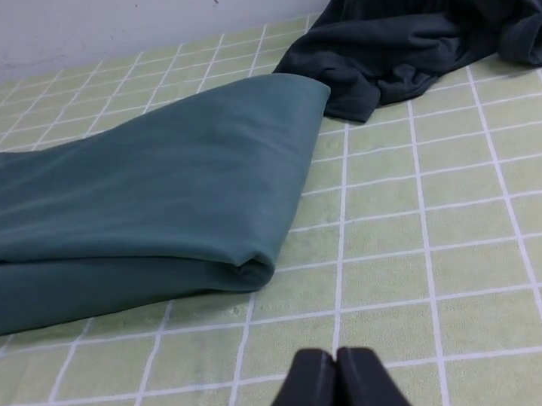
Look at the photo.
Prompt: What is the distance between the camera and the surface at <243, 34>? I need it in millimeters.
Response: about 755 mm

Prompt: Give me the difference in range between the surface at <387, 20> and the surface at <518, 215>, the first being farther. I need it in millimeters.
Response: about 176 mm

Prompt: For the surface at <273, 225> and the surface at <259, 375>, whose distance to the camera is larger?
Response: the surface at <273, 225>

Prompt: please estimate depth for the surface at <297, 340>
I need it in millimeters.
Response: about 339 mm

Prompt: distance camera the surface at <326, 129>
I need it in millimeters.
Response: about 524 mm

